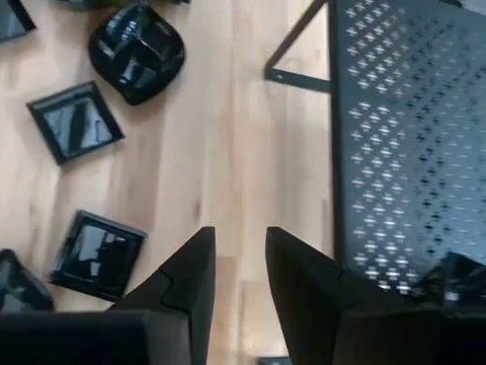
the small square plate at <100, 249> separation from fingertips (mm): 200
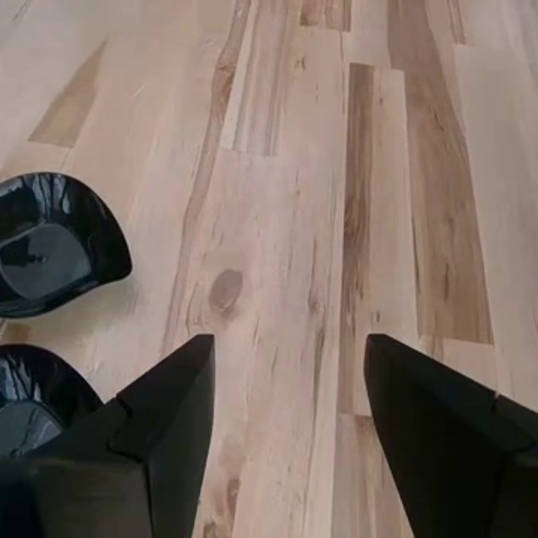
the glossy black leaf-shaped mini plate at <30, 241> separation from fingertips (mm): 220
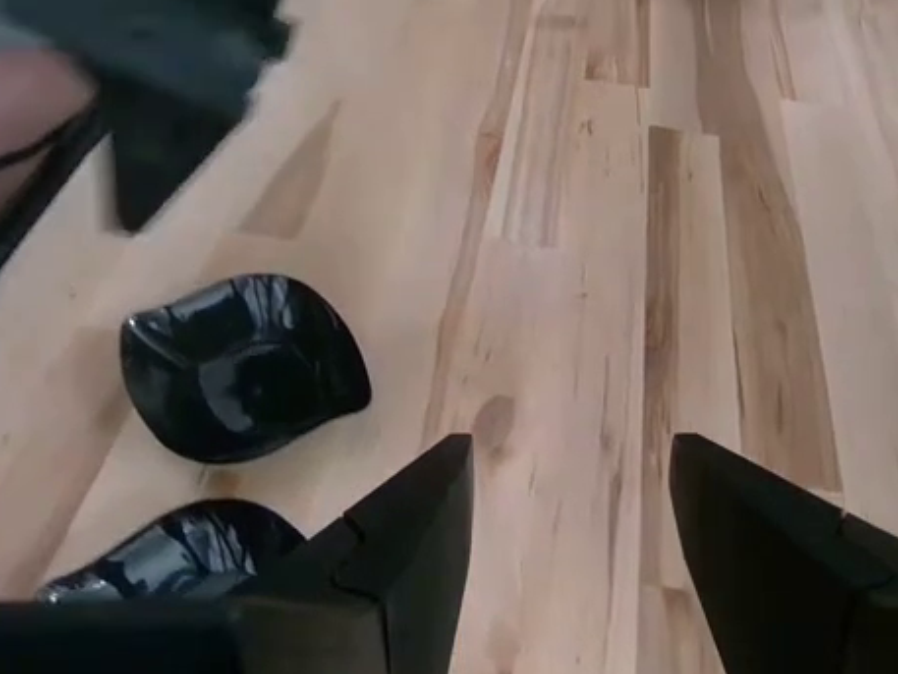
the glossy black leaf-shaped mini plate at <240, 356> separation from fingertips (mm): 219
